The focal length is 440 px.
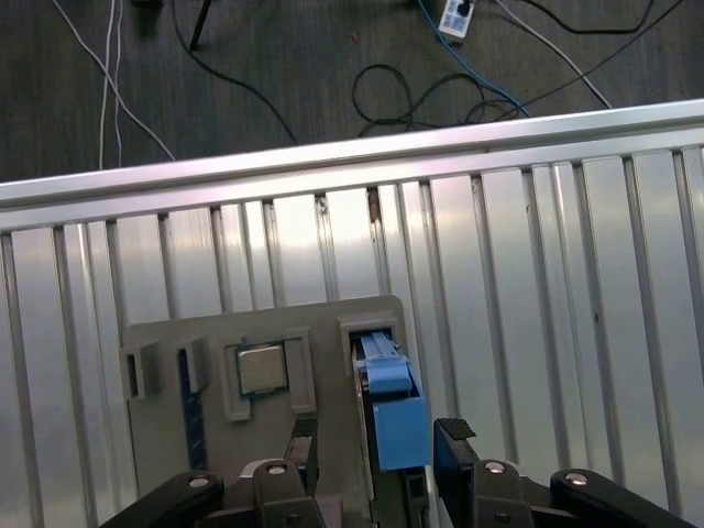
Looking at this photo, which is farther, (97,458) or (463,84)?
(463,84)

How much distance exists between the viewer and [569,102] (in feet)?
3.92

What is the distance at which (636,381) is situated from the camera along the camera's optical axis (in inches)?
13.05

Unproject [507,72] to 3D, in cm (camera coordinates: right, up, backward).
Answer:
(43.6, 54.2, -119.3)

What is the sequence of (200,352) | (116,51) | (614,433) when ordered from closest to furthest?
1. (200,352)
2. (614,433)
3. (116,51)

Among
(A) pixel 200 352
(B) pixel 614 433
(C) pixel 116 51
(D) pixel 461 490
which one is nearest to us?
(D) pixel 461 490

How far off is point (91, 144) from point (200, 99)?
0.32 meters

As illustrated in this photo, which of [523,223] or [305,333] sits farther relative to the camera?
[523,223]

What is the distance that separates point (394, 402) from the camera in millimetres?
170

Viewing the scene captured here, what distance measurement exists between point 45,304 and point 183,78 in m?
1.03

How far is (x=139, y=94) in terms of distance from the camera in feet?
3.87

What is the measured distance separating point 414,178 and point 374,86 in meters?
0.95

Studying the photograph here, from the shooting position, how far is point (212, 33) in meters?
1.18

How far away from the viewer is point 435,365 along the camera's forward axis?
0.33 meters

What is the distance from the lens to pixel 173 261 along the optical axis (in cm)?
33.1

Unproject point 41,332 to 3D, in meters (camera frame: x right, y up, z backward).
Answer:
(-0.233, -0.048, -0.327)

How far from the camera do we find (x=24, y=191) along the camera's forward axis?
32.6 centimetres

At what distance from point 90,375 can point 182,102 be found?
3.404 ft

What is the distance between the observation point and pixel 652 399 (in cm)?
33.1

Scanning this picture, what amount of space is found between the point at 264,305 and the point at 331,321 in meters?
0.05

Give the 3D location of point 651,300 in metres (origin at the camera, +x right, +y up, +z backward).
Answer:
(0.234, -0.025, -0.335)

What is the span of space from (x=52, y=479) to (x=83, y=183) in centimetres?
22.4

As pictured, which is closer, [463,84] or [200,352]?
[200,352]
